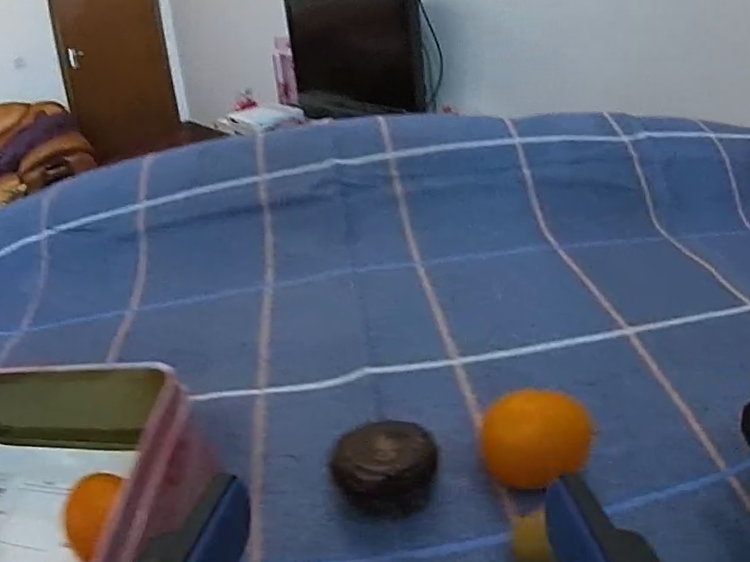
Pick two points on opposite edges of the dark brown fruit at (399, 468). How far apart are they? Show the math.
Physical span ~ 3.6 cm
Opposite edges: (328, 468), (438, 468)
Span in pixels = 438 - 328 = 110 px
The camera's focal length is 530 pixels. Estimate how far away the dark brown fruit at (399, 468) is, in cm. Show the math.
Depth = focal length * physical span / span in pixels = 530 * 3.6 / 110 = 17.3 cm
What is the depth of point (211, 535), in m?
0.090
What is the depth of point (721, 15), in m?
0.768
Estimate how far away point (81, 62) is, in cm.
301.5
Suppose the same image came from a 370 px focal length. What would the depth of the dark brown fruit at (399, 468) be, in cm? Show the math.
Depth = focal length * physical span / span in pixels = 370 * 3.6 / 110 = 12.1 cm
